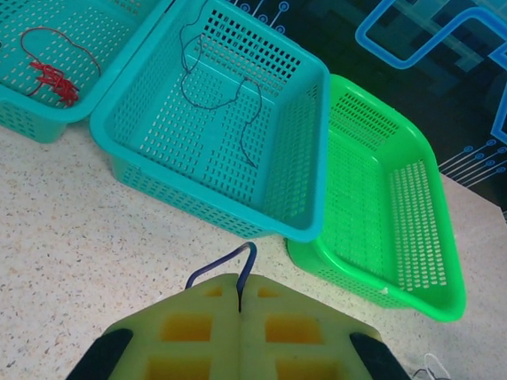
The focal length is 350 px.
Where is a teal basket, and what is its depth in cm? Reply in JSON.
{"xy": [178, 151], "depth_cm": 47.1}
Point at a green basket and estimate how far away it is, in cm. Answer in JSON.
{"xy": [384, 246], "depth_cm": 57.3}
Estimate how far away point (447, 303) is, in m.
0.449
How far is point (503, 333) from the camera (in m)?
0.615
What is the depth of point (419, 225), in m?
0.557
